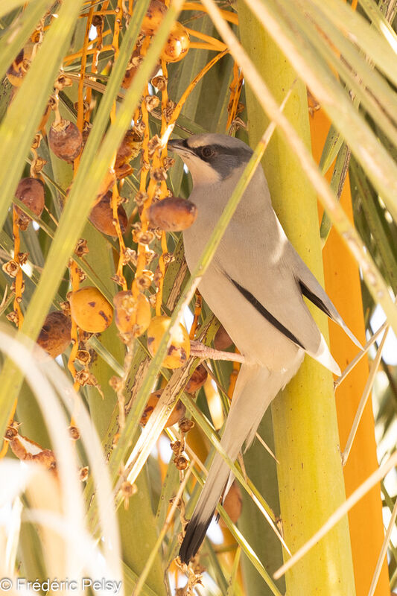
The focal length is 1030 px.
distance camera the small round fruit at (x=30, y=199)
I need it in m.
0.504 m.

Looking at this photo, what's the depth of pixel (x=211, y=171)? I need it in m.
0.657 m.

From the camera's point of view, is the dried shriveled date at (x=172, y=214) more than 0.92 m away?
Nope.

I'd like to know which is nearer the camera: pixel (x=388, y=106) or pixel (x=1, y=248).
Pixel (x=388, y=106).

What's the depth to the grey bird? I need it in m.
0.598 m.

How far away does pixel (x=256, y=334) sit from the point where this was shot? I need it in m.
0.604 m.

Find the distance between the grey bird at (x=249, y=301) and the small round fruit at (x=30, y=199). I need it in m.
0.155 m.

